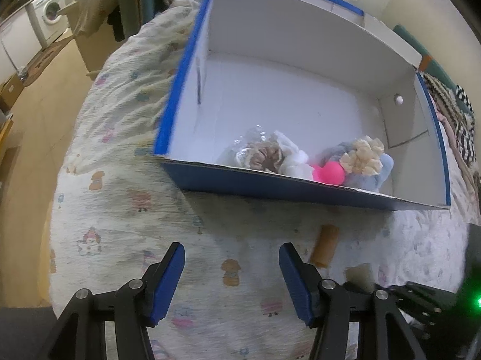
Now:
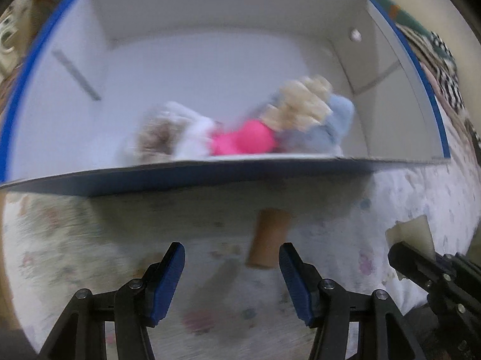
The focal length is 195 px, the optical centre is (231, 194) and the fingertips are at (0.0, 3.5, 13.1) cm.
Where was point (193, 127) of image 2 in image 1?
[295, 157]
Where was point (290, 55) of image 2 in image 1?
[350, 109]
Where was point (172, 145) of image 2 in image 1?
[277, 166]
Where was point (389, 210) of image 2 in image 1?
[401, 240]
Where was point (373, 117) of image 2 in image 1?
[401, 168]
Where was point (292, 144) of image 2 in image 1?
[351, 182]
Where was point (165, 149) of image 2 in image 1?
[271, 167]
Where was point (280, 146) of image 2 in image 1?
[345, 182]
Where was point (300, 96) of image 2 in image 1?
[367, 153]
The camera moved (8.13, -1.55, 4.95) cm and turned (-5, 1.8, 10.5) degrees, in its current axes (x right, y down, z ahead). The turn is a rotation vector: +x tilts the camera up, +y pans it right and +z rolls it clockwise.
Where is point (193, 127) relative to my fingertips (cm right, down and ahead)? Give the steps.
Match in image 1: (295, 157)
Lens distortion: too large to triangulate
Estimated depth ≈ 14.0 cm
Right of the camera ≈ -2.9 cm
Down from the camera ≈ -5.1 cm
From the fingertips = (right, down, depth) − fingertips = (-2.9, -5.1, 14.0) − (0.0, 3.5, 13.1) = (-2.9, -8.6, 0.9) cm
Would closing now pinch that exact spot? no
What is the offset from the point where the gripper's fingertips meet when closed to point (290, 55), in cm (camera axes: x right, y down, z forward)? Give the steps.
Match in image 1: (350, 109)
Lens distortion: too large to triangulate
Estimated depth ≈ 19.4 cm
Right of the camera ≈ 7.5 cm
Down from the camera ≈ -17.8 cm
From the fingertips = (right, down, depth) − fingertips = (7.5, -17.8, 19.4) − (0.0, 3.5, 13.1) = (7.5, -21.3, 6.3) cm
Would closing now pinch that exact spot? no
